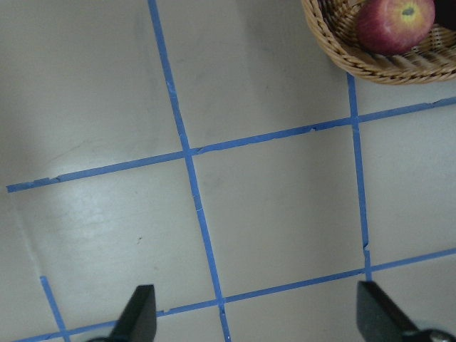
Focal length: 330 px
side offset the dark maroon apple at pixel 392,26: 6.5in right
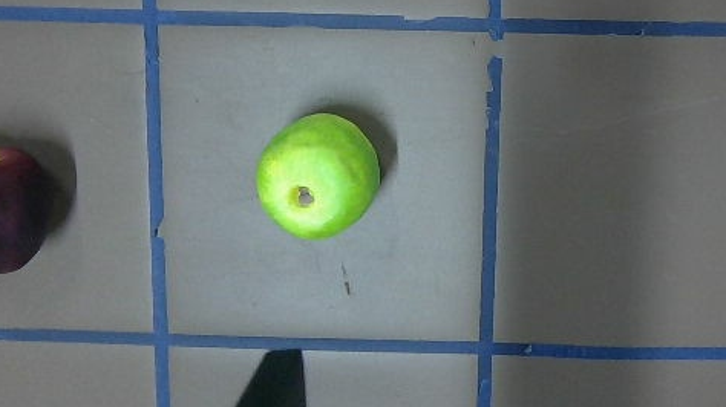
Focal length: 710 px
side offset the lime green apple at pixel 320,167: 4.0in left
